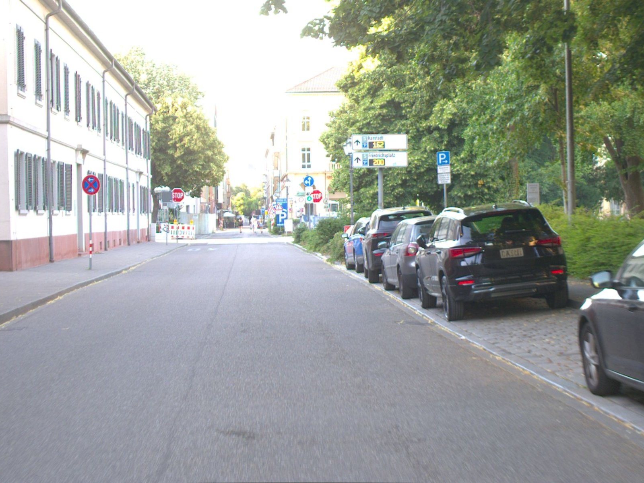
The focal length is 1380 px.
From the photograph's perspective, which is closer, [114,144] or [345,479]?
[345,479]

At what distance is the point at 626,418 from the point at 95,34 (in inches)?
1685

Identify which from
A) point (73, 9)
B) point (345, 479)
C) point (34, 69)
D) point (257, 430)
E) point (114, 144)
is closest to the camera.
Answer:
point (345, 479)

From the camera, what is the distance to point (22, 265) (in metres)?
36.5

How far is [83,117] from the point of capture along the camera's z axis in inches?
1930

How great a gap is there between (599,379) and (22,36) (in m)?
27.9

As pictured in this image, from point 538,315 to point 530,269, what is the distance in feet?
2.17

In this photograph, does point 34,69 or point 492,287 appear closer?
point 492,287

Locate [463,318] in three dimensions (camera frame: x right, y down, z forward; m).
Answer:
(2.06, 1.12, 20.21)

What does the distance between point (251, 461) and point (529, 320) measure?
11269 millimetres

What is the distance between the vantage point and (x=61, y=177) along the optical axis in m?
43.1

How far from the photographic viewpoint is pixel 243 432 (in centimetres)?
975

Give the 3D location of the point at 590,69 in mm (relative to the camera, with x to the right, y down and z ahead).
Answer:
(5852, -3732, 30189)

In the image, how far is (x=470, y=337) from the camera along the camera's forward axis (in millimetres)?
17933

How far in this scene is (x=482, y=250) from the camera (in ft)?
64.4

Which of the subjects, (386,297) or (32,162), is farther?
(32,162)

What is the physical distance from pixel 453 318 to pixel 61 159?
25056 mm

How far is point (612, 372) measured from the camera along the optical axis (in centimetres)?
1122

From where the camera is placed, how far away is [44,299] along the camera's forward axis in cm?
2465

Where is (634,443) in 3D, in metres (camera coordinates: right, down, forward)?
(2.11, 1.36, 9.35)

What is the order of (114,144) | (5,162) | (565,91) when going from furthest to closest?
(114,144)
(5,162)
(565,91)

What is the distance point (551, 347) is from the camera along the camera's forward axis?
1568cm

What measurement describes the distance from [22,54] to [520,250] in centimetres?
2108
